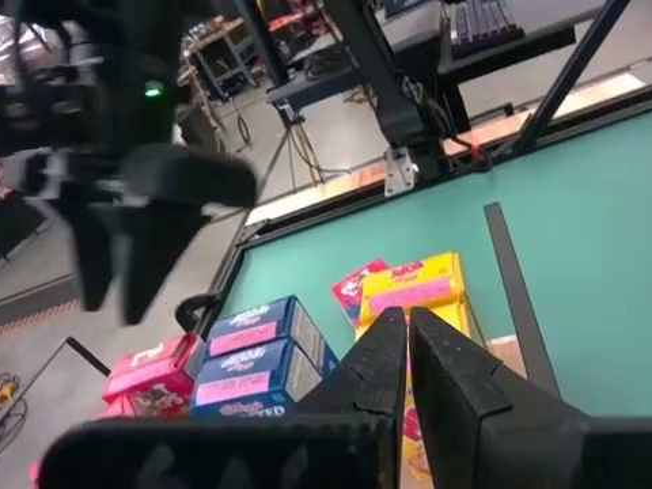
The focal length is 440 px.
**Question:** Can you tell how far the spot at (325, 344) is from the camera?
A: 355 mm
B: 1246 mm
C: 665 mm
D: 2334 mm
**Answer:** A

**Question:** I need to know: is the spot at (262, 59) over 700 mm from the camera?
A: Yes
B: No
**Answer:** A

**Question:** is the spot at (295, 386) nearer to camera compared to the spot at (65, 116)
A: Yes
B: No
**Answer:** B

**Question:** Depth reading at the spot at (151, 410)?
A: 111 mm
B: 62 mm
C: 352 mm
D: 197 mm
**Answer:** C

**Question:** What's the depth to the spot at (311, 133)?
A: 845 mm
B: 1856 mm
C: 4076 mm
**Answer:** C

**Question:** What's the spatial distance between the spot at (295, 386) and the spot at (311, 133)?
A: 2614 mm
B: 3955 mm
C: 1728 mm
D: 5984 mm
**Answer:** B

